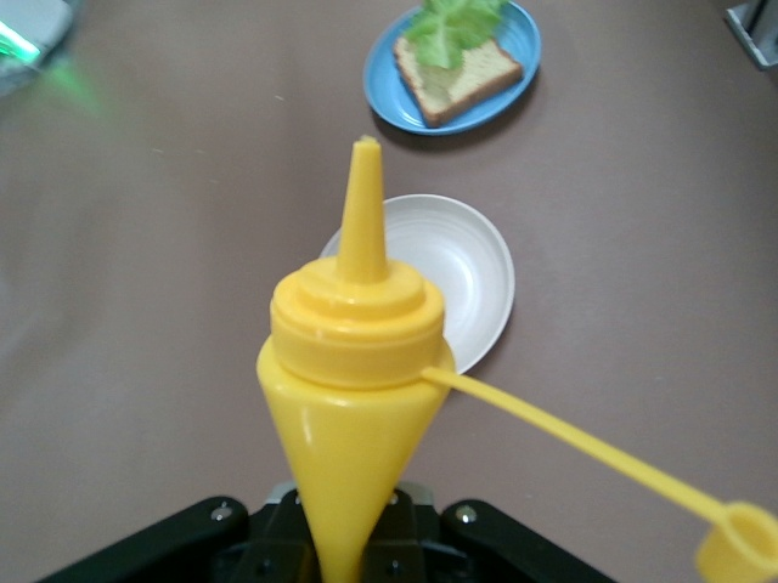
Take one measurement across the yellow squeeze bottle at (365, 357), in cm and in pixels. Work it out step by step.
Real size ≈ 3.7 cm
Endpoints: (264, 390), (441, 334)
Size in the image = √((441 - 264)² + (390 - 334)²) = 186 px
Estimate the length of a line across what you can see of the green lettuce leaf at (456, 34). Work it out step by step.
Real size ≈ 9.8 cm
Endpoints: (404, 34), (492, 34)
Size in the image = 492 - 404 = 88 px
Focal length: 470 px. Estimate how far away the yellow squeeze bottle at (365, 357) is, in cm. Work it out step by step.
Distance from the camera = focal length × real size / size in the image = 470 × 3.7 / 186 = 9.3 cm
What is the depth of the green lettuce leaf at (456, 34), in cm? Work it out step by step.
Distance from the camera = focal length × real size / size in the image = 470 × 9.8 / 88 = 52.3 cm
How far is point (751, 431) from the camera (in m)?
0.35
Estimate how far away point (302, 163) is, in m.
0.56
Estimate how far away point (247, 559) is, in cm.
8.9
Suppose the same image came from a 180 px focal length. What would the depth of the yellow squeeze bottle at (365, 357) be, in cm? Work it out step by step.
Distance from the camera = focal length × real size / size in the image = 180 × 3.7 / 186 = 3.6 cm
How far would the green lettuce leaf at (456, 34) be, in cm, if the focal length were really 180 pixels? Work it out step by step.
Distance from the camera = focal length × real size / size in the image = 180 × 9.8 / 88 = 20.0 cm
